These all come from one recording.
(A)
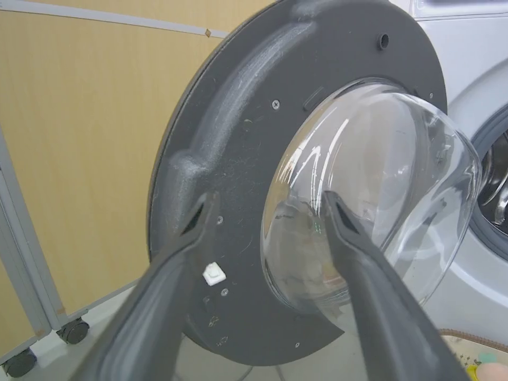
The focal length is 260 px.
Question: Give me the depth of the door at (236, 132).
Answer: About 20.4 cm from the camera.

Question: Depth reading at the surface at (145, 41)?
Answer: The camera is 63.8 cm from the surface at (145, 41).

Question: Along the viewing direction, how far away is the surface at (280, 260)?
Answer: The depth is 25.8 cm.

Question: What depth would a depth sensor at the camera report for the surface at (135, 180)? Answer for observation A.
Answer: Maybe 72.2 cm.

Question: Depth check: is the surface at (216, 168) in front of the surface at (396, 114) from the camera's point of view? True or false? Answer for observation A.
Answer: true

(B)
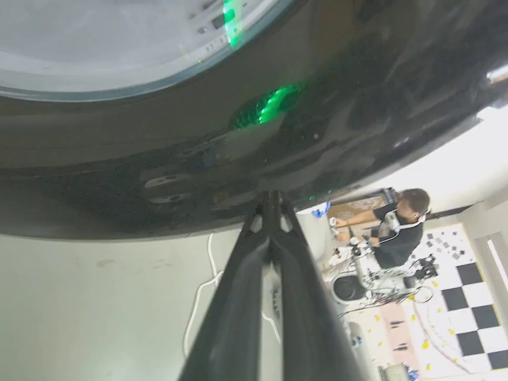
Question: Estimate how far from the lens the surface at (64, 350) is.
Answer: Around 48.8 cm.

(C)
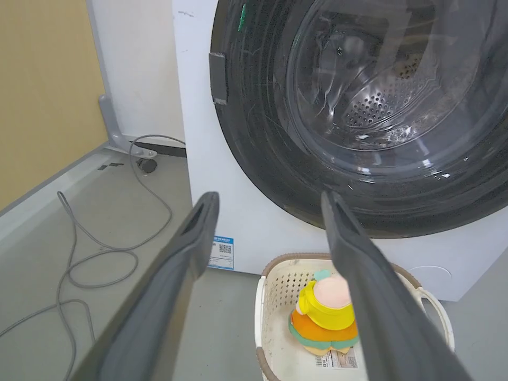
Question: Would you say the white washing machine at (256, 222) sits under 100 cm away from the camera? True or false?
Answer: true

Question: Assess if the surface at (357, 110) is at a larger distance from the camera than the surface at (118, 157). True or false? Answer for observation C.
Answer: false

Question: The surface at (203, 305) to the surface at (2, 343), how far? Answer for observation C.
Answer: Best guess: 38.4 cm.

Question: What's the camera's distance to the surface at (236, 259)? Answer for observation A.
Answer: About 24.5 cm.

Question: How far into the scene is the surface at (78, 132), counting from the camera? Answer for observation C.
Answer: Approximately 88.5 cm.

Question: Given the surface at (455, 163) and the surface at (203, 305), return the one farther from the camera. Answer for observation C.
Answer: That would be the surface at (203, 305).

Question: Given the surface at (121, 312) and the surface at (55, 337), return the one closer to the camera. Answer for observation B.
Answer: The surface at (55, 337) is nearer.

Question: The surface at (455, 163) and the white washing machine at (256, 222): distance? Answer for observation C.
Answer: Just about 35.5 cm.

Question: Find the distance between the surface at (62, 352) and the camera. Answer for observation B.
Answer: 48.5 cm or so.

